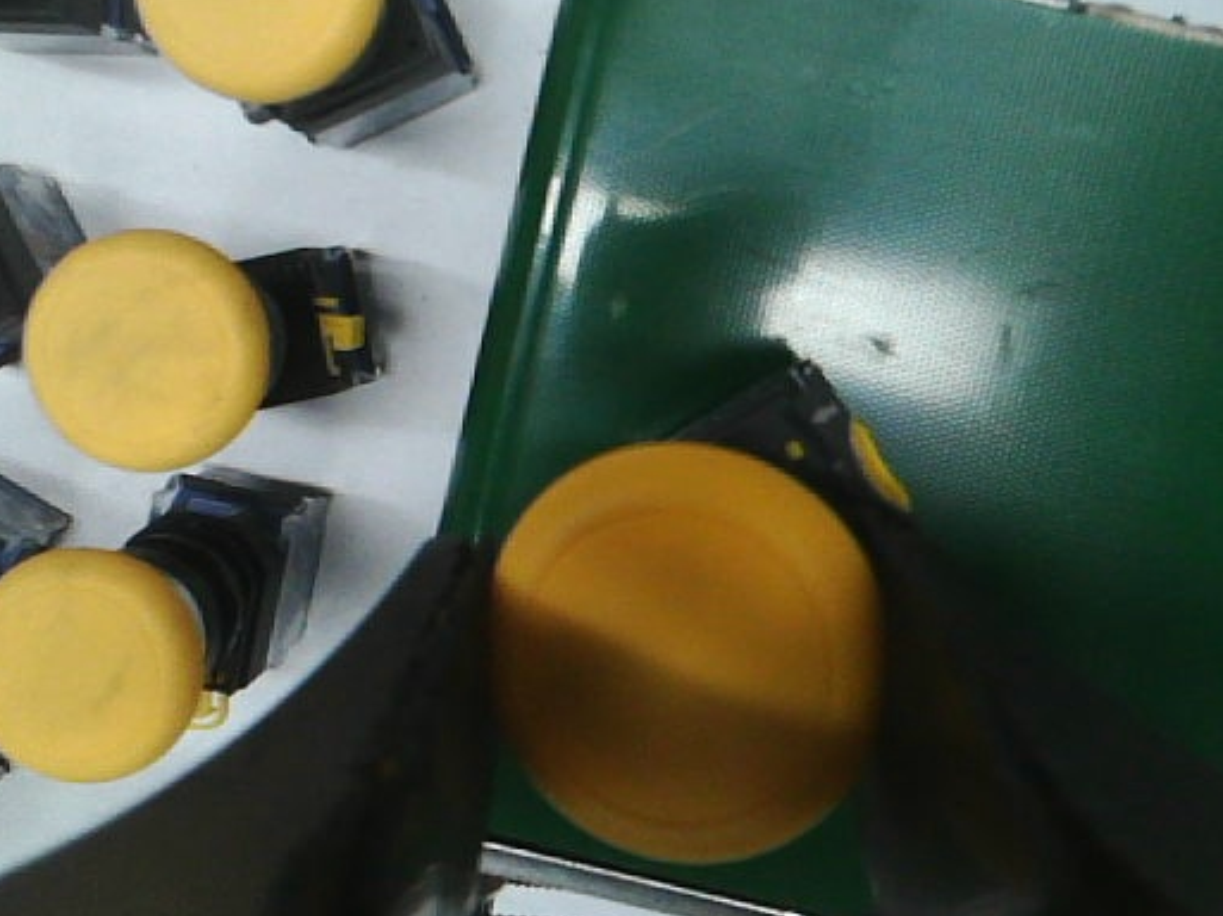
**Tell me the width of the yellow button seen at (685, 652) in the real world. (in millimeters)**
Around 36 millimeters across.

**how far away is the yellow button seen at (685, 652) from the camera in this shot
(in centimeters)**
Roughly 10.5 centimeters from the viewpoint.

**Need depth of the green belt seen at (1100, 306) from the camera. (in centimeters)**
Somewhere near 17.9 centimeters.

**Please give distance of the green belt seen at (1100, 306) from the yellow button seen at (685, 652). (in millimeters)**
Around 104 millimeters.

